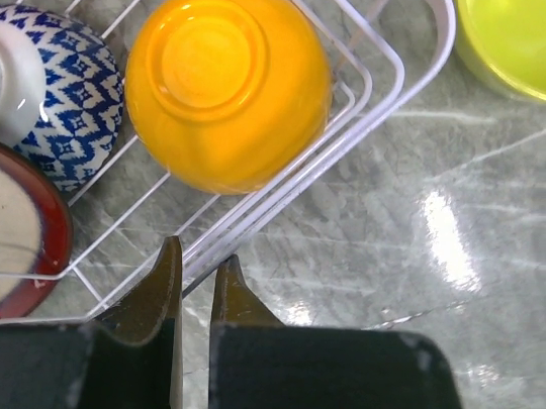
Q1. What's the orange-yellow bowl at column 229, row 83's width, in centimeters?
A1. 9.6 cm

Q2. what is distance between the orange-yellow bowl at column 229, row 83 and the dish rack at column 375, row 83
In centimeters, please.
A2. 11.2 cm

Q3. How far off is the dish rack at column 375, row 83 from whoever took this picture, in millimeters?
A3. 231 mm

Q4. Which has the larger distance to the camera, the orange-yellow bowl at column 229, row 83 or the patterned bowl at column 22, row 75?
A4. the patterned bowl

